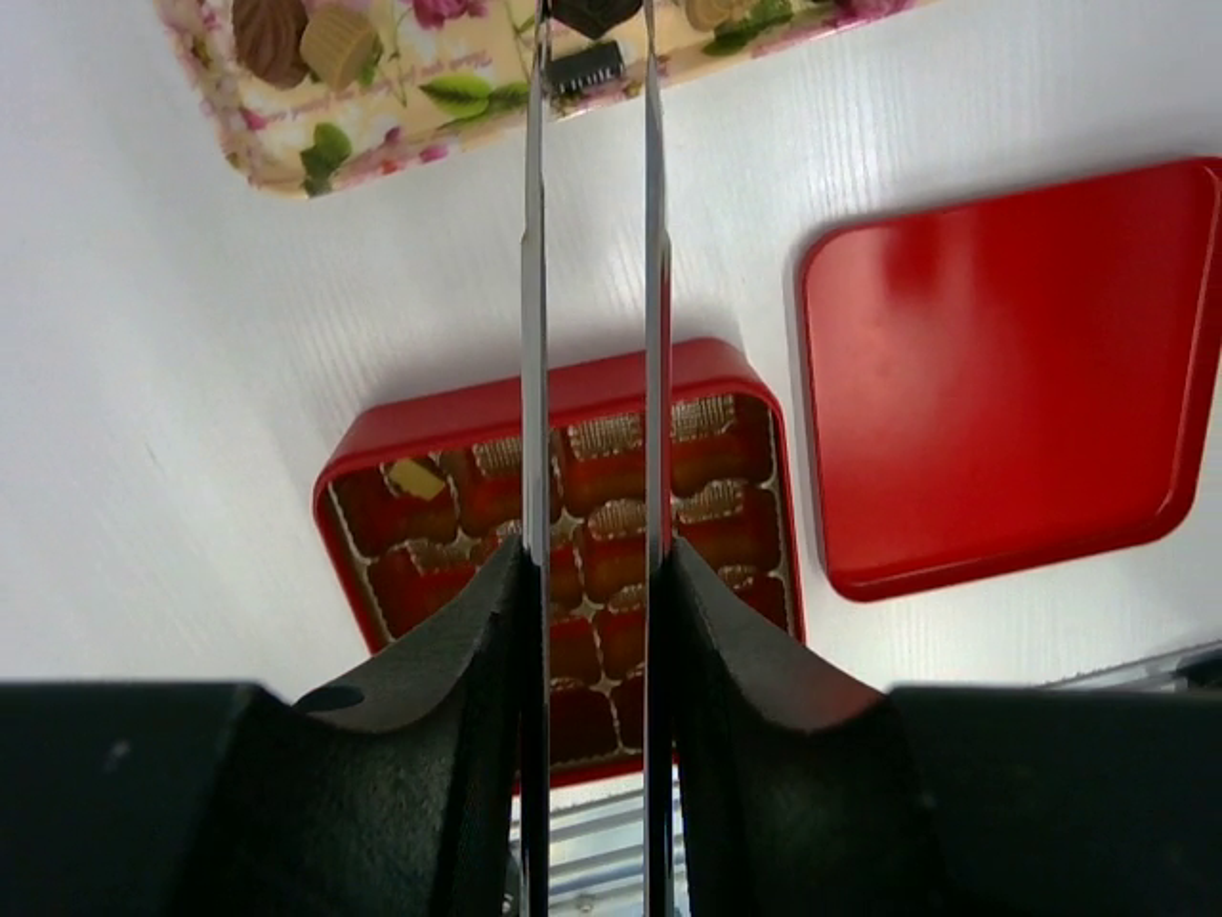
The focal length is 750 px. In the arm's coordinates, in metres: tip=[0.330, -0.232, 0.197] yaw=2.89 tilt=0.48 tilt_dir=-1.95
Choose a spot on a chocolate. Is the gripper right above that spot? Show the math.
Chocolate: pixel (270, 27)
Where the gripper would land: (571, 336)
Gap right in the picture ≈ -0.100 m
Gap up in the picture ≈ 0.113 m
Picture right, in the arm's axes = (cos(yaw), sin(yaw)) = (cos(2.89), sin(2.89)) = (-0.969, 0.249)
Picture up, in the arm's axes = (-sin(yaw), cos(yaw)) = (-0.249, -0.969)
Move = gap right × picture right + gap up × picture up = -0.100 × (-0.969, 0.249) + 0.113 × (-0.249, -0.969) = (0.069, -0.134) m
New position = tip + move = (0.330, -0.232) + (0.069, -0.134) = (0.399, -0.366) m
Length of the move = √(0.069² + (-0.134)²) = 0.151 m
Lined up (within 0.02 m)? 0.151 ≥ 0.02, so no
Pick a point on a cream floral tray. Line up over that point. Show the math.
Cream floral tray: pixel (443, 90)
Where the gripper would land: (571, 336)
Gap right in the picture ≈ -0.045 m
Gap up in the picture ≈ 0.095 m
Picture right, in the arm's axes = (cos(yaw), sin(yaw)) = (cos(2.89), sin(2.89)) = (-0.969, 0.249)
Picture up, in the arm's axes = (-sin(yaw), cos(yaw)) = (-0.249, -0.969)
Move = gap right × picture right + gap up × picture up = -0.045 × (-0.969, 0.249) + 0.095 × (-0.249, -0.969) = (0.020, -0.103) m
New position = tip + move = (0.330, -0.232) + (0.020, -0.103) = (0.350, -0.335) m
Length of the move = √(0.020² + (-0.103)²) = 0.105 m
Lined up before moving (within 0.02 m)? 0.105 ≥ 0.02, so no
